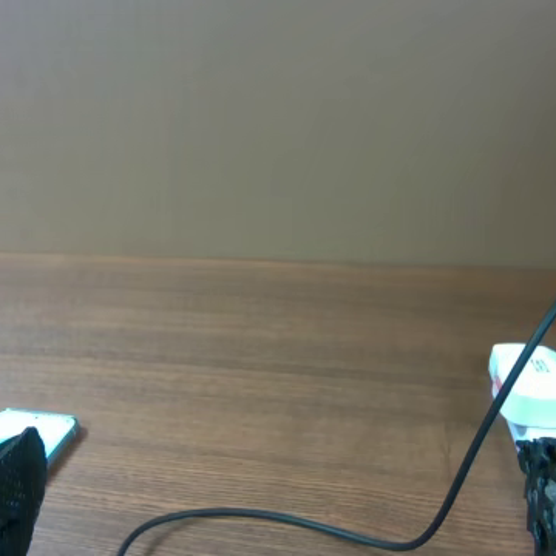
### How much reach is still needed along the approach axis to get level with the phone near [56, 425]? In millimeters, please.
209 millimeters.

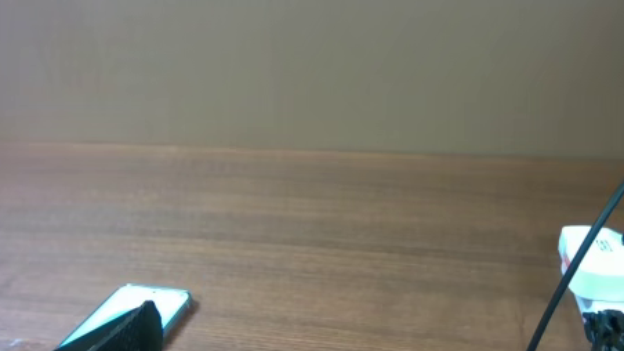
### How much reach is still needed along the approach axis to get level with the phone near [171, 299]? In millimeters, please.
208 millimeters.

